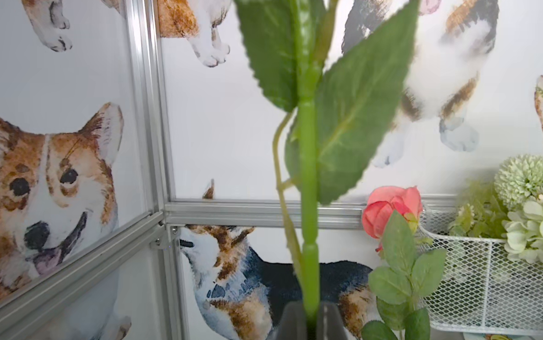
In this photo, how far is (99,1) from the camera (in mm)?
411

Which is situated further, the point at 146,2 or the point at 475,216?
the point at 146,2

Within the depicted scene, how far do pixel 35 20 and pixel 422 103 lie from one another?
1.522 ft

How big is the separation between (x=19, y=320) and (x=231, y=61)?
0.36 m

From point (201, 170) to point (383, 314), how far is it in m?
0.33

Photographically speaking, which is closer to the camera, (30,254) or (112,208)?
(30,254)

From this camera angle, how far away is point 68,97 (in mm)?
376

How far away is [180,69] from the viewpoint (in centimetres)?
49.3

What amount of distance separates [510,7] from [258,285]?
1.785 feet

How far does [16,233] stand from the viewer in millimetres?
331

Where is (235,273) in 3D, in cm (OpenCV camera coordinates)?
(-5.6, 16.1, 54.8)

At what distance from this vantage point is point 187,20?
1.553 feet

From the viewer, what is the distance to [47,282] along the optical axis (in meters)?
0.35

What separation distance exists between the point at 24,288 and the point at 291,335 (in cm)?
35.5

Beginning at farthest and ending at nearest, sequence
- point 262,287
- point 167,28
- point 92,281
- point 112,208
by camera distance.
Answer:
point 262,287 → point 167,28 → point 112,208 → point 92,281

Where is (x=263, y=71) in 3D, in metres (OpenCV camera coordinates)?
(-0.002, -0.024, 0.078)

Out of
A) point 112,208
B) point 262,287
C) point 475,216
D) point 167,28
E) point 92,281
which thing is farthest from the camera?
point 262,287

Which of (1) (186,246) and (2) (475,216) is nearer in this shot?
(2) (475,216)

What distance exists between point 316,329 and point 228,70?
0.44 m

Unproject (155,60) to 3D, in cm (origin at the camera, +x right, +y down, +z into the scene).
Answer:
(-17.3, -15.7, 48.5)

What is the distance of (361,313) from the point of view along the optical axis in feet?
1.67

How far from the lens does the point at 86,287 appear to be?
376 mm

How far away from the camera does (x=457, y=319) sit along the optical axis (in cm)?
33.2
